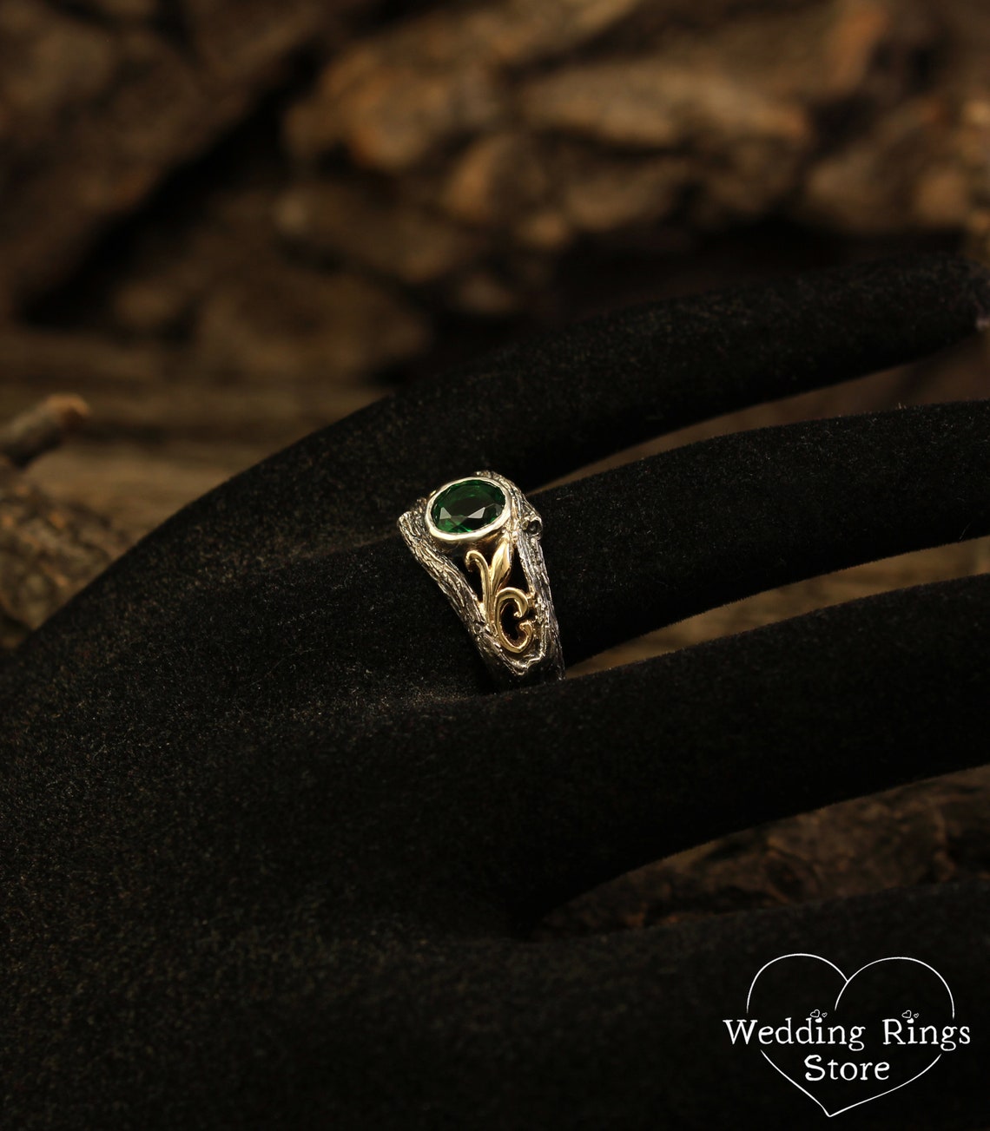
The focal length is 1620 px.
What's the distance from my viewpoint to the silver ring at pixel (x=491, y=571)?
=> Close to 135 millimetres.
Along the viewing direction, how far away is the green gemstone at pixel (x=467, y=506)?
=> Roughly 137 millimetres from the viewpoint.
